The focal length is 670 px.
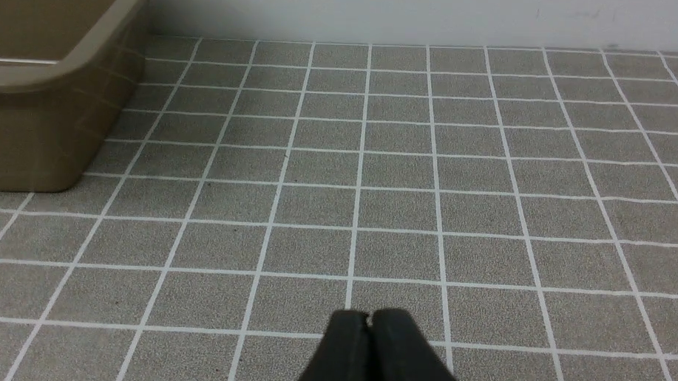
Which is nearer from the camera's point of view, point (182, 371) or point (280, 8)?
point (182, 371)

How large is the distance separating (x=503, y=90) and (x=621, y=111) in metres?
0.08

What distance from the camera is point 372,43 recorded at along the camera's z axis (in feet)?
1.88

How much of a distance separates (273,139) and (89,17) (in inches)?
7.30

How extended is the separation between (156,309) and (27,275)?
0.250 ft

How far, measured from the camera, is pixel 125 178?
418mm

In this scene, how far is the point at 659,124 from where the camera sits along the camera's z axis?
463 mm

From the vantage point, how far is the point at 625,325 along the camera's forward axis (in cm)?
31.9

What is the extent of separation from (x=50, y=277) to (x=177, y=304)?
7.2 centimetres

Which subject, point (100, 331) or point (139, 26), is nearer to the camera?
point (100, 331)

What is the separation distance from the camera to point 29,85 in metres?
0.33

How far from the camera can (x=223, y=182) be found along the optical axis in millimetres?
414

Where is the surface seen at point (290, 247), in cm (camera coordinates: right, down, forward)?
(-2.6, 3.1, 36.5)

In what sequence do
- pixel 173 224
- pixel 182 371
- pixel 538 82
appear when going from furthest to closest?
1. pixel 538 82
2. pixel 173 224
3. pixel 182 371

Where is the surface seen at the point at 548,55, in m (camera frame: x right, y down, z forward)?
(0.172, -0.111, 0.548)

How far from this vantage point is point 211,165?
428mm

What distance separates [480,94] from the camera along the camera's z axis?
0.50 meters

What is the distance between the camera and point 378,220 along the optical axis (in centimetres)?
38.3

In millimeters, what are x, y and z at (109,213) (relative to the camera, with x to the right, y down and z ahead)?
(-133, 13, 391)

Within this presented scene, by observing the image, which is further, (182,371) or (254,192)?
(254,192)

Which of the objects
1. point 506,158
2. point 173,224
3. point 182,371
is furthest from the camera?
point 506,158

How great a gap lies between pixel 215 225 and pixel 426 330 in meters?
0.14

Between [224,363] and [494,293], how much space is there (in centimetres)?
13.6
